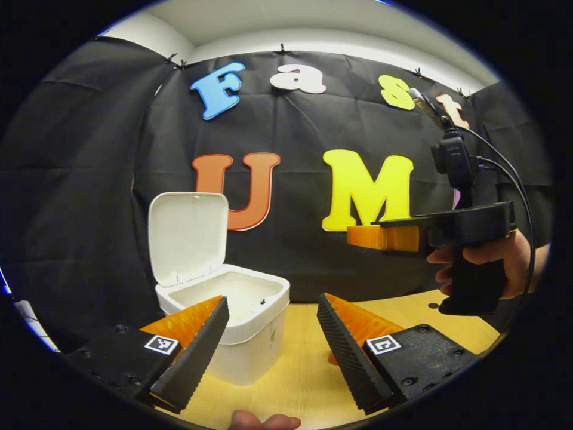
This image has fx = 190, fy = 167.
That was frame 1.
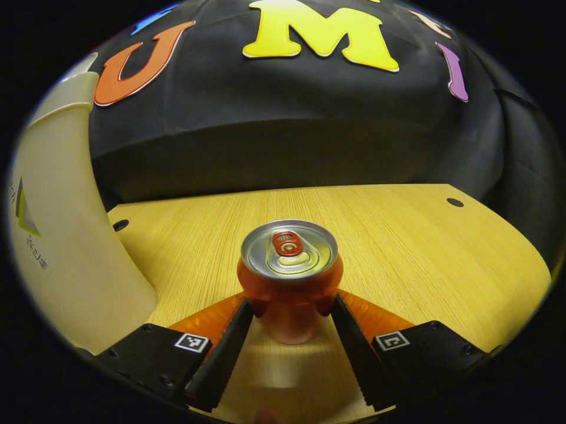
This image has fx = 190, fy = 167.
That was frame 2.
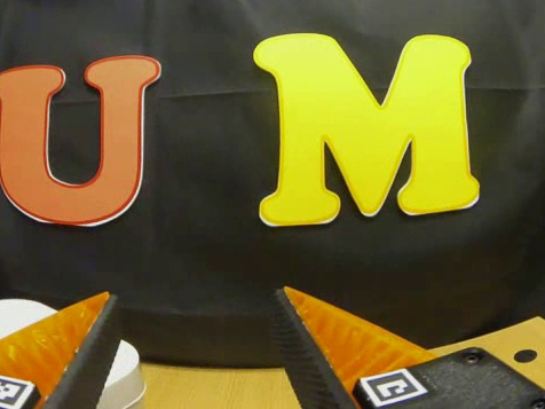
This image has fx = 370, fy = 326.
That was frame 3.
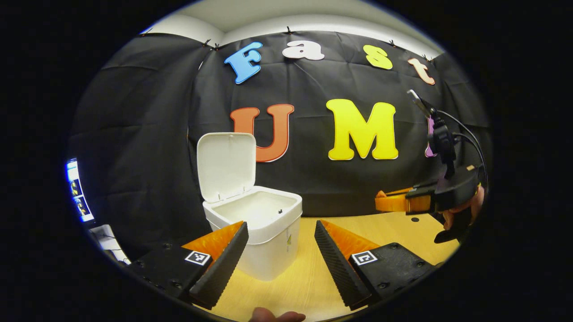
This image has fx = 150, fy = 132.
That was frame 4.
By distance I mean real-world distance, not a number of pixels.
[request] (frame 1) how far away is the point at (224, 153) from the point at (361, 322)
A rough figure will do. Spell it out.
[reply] sixty-seven centimetres
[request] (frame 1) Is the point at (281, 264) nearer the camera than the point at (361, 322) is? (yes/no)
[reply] no
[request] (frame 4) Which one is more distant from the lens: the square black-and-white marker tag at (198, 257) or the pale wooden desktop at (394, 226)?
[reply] the pale wooden desktop
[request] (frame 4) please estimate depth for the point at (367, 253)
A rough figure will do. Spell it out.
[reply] six centimetres
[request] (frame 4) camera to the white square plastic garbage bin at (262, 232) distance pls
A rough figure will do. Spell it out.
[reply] twenty-one centimetres
